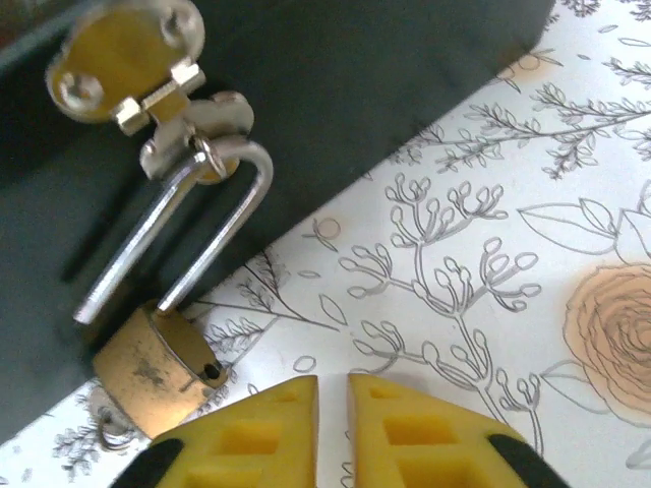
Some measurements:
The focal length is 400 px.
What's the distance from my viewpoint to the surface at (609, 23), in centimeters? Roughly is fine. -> 13 centimeters
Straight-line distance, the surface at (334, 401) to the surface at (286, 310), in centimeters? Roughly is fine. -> 3 centimeters
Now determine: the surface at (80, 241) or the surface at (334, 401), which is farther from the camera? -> the surface at (334, 401)
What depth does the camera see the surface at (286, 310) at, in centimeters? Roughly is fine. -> 12 centimeters
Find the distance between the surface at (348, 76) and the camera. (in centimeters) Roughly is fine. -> 9 centimeters
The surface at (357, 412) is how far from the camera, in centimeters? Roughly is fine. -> 7 centimeters
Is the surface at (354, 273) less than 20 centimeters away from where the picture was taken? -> yes
